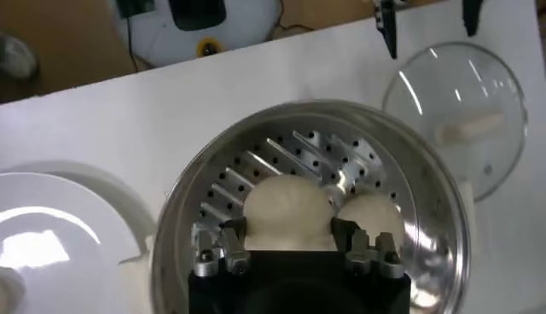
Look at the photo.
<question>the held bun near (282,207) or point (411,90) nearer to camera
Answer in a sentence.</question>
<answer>Looking at the held bun near (282,207) and point (411,90), the camera sits closer to the held bun near (282,207).</answer>
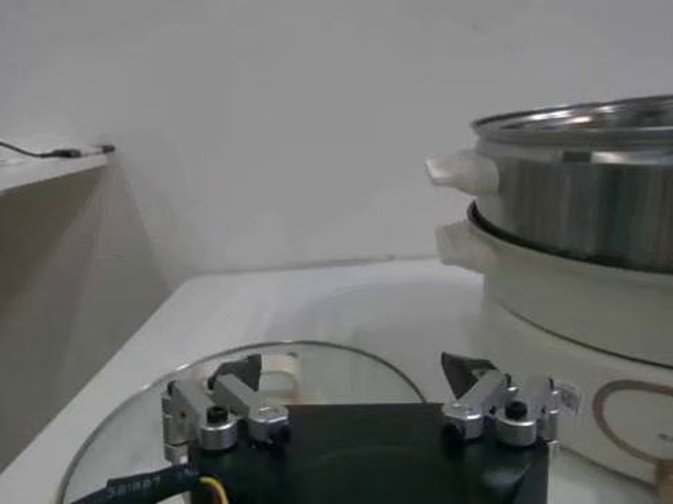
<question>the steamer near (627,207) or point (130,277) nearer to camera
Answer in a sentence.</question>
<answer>Looking at the steamer near (627,207) and point (130,277), the camera sits closer to the steamer near (627,207).</answer>
